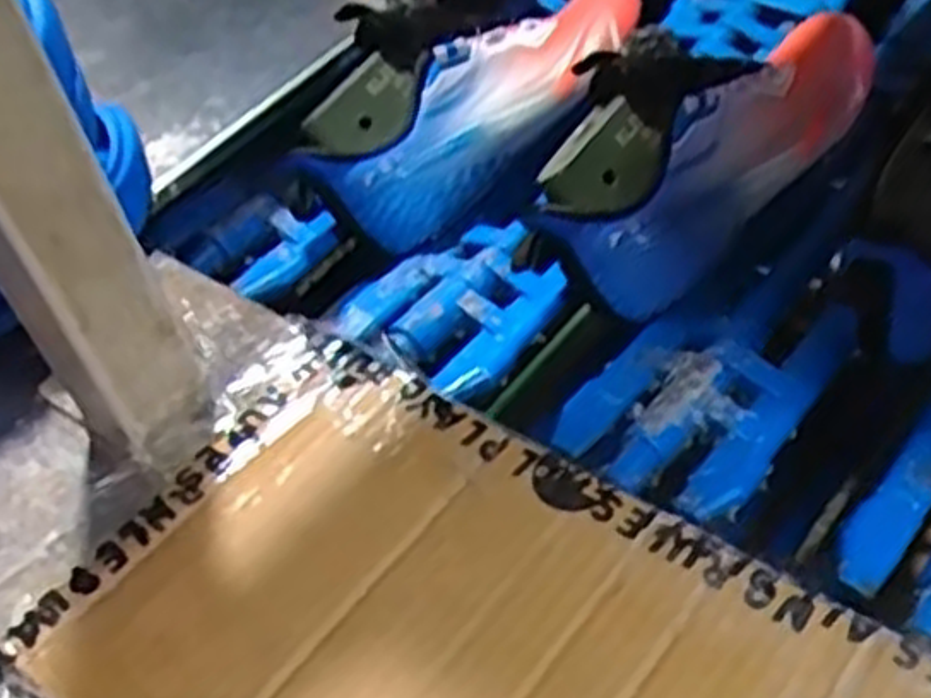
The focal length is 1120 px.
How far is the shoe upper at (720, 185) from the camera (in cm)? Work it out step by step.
Opposite edges: (581, 274), (874, 56)
Actual size ≈ 18.8 cm
Size in the image = sqrt((874 - 581)^2 + (274 - 56)^2) = 365 px
Distance = focal length * actual size / size in the image = 1120 * 18.8 / 365 = 57.7 cm
